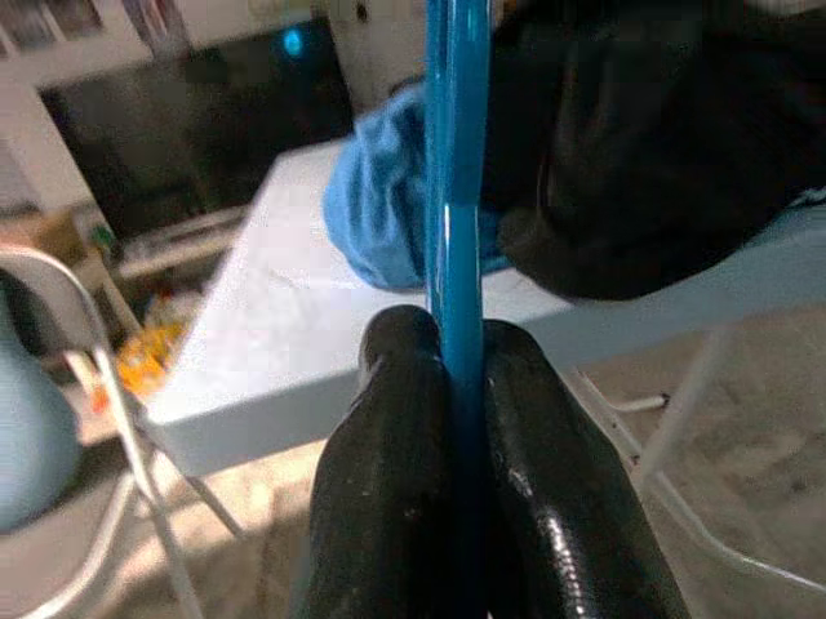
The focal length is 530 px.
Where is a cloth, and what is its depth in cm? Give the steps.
Pixel: (374, 196)
Edges: (374, 111), (374, 285)
Size in pixels = 285 − 111 = 174 px
True size ≈ 11.3 cm
Distance from the camera = focal length × true size / size in pixels = 530 × 11.3 / 174 = 34.4 cm
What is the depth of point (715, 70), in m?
0.259
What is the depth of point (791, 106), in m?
0.274
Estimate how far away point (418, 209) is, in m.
0.331
